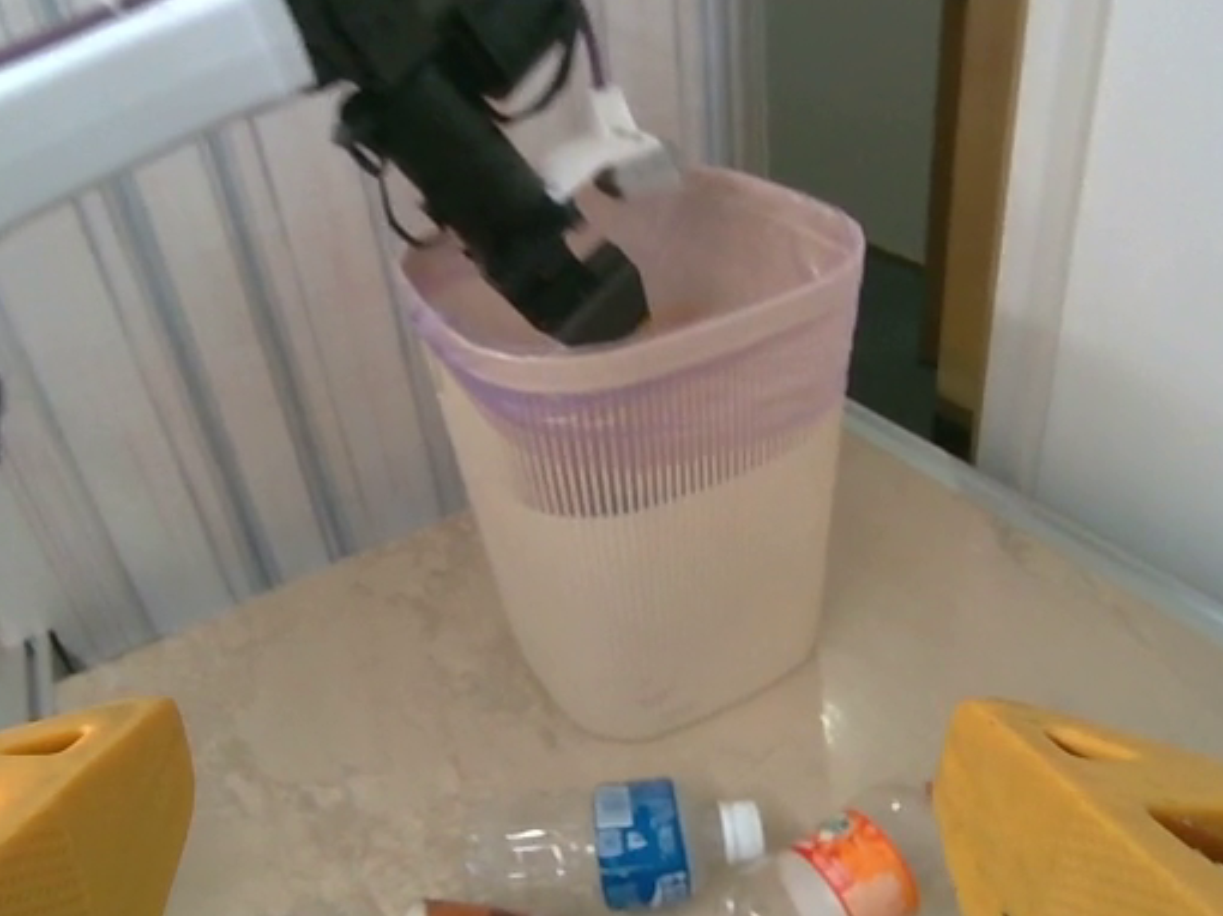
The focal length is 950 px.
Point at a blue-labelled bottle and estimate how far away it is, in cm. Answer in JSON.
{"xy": [634, 840], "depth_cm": 49.2}
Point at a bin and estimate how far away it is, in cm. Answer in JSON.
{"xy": [646, 492], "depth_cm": 50.3}
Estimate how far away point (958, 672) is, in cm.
63.2
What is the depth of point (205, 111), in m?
0.394
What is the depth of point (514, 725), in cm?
64.4
